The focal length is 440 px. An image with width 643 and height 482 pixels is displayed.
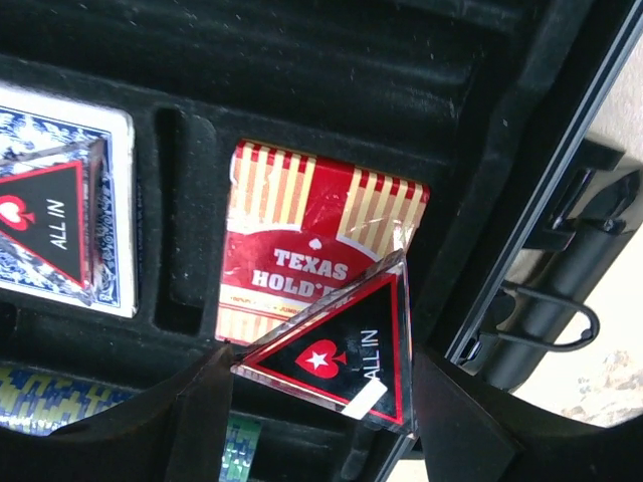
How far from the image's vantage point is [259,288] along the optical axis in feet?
0.559

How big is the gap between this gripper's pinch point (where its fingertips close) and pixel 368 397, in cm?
2.1

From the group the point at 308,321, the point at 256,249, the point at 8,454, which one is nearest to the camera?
the point at 8,454

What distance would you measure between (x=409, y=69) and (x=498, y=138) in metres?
0.040

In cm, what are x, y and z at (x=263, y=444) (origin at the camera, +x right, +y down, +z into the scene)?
(-3.2, 11.3, 24.1)

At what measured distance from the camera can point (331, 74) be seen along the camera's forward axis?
5.57 inches

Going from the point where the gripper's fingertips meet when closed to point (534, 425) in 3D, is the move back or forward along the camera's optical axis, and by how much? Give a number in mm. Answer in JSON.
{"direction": "back", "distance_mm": 75}

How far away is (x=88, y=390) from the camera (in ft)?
0.708

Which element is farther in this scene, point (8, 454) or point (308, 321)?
point (308, 321)

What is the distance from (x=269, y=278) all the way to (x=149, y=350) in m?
0.090

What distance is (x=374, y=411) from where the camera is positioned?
149 mm

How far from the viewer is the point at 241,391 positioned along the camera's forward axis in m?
0.221

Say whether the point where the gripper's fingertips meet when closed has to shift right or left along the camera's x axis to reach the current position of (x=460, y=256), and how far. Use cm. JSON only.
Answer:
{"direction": "right", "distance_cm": 4.3}

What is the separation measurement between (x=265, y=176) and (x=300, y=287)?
0.154 ft

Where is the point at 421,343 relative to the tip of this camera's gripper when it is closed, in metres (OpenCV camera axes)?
(0.033, -0.003, 0.001)

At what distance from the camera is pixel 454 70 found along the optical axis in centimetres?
13.8

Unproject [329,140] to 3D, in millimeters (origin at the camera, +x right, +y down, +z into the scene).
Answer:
(2, -32, 139)

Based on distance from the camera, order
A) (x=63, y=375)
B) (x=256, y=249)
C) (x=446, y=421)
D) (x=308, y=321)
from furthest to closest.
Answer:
1. (x=63, y=375)
2. (x=256, y=249)
3. (x=308, y=321)
4. (x=446, y=421)

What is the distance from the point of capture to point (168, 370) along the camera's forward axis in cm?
21.8

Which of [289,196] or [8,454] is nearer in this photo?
[8,454]

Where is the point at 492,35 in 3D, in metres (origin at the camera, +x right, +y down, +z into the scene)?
(0.048, -0.057, 0.120)

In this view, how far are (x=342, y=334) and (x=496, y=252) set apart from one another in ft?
0.176

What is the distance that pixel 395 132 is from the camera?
0.142 meters

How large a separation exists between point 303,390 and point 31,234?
0.114 meters

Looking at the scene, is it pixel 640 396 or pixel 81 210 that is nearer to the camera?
pixel 81 210

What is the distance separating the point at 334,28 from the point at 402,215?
6.3 centimetres

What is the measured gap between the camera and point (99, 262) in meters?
0.174
